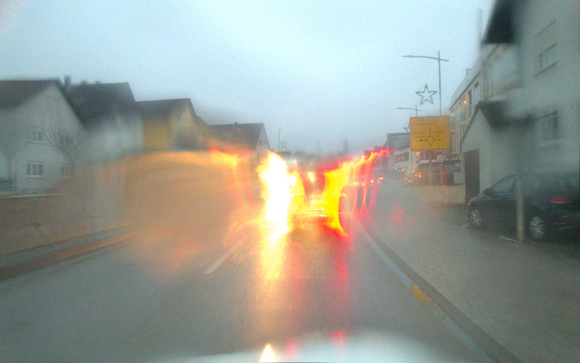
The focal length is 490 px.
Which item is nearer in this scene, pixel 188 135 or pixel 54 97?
pixel 54 97

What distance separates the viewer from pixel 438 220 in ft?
51.0

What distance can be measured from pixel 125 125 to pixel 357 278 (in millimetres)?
55538

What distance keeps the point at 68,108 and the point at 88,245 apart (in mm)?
39131

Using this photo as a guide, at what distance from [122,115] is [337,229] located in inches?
1944

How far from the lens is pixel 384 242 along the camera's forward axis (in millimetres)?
11603

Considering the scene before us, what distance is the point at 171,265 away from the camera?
882 centimetres

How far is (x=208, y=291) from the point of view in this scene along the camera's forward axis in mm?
6997

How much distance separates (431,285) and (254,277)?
2.69m

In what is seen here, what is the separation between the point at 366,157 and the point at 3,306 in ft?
60.8

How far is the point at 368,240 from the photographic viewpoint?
12.1 m

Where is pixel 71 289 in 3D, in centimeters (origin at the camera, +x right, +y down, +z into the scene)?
(-329, 155, 719)

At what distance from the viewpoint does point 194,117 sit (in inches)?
2903

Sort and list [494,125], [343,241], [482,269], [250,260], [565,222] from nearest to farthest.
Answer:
[482,269] < [250,260] < [565,222] < [343,241] < [494,125]

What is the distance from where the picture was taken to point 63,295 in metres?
6.68

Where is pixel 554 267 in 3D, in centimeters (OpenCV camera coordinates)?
(409, 133, 769)

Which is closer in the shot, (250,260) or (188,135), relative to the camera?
(250,260)

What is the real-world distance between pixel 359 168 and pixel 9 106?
120ft

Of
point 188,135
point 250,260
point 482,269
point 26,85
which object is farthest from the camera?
point 188,135

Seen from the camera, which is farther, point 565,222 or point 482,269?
point 565,222

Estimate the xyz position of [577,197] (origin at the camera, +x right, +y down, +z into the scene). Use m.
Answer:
(5.73, 0.37, 9.87)

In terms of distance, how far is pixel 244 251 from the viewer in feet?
33.6

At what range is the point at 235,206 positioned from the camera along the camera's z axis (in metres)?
26.2
